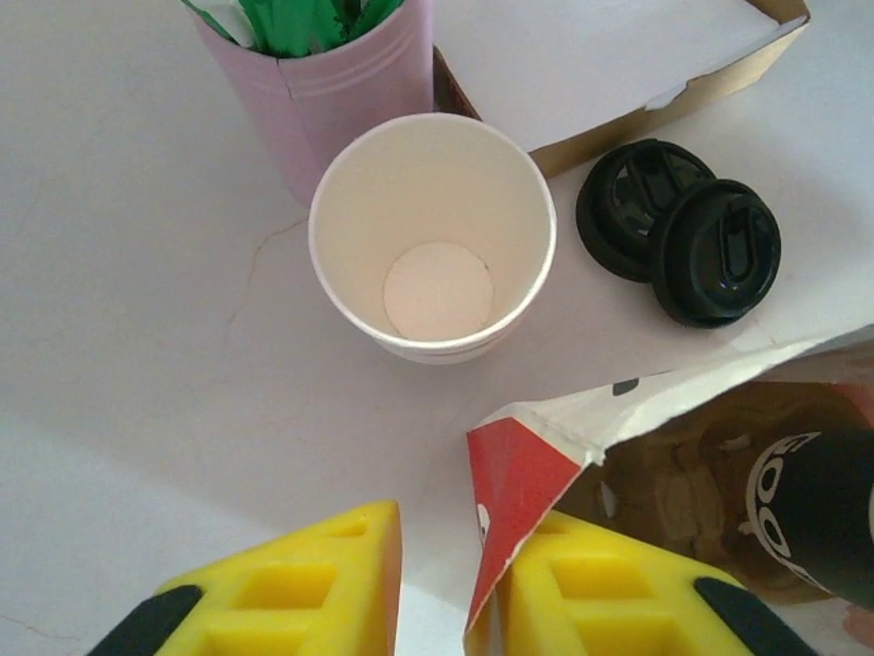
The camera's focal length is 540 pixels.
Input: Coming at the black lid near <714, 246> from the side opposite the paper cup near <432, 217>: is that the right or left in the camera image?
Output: right
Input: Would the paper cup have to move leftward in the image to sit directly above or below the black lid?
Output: no
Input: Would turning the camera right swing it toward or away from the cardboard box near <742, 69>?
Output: toward
